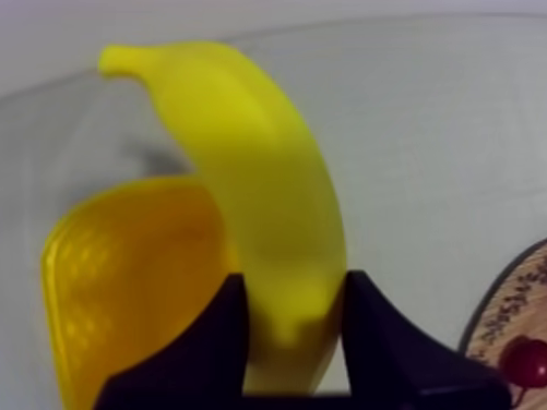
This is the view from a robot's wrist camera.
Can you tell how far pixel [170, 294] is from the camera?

15.3 inches

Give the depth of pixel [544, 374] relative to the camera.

11.9 inches

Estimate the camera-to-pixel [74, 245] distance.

12.5 inches

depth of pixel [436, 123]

16.2 inches

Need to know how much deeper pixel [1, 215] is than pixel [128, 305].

2.3 inches

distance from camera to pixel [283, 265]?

4.7 inches

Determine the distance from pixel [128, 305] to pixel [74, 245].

3.3 inches

